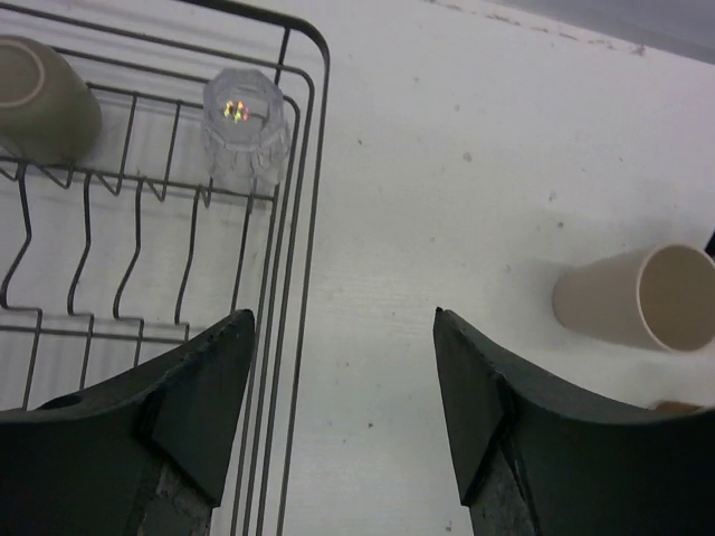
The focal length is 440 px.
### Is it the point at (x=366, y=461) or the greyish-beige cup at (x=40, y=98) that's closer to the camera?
the greyish-beige cup at (x=40, y=98)

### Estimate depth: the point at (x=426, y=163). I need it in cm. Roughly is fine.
37 centimetres

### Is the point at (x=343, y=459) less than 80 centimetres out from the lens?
yes

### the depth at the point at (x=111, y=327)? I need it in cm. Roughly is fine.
30 centimetres

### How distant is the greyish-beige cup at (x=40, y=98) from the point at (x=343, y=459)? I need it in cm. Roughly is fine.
30 centimetres

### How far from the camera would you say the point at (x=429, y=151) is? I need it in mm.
373 millimetres

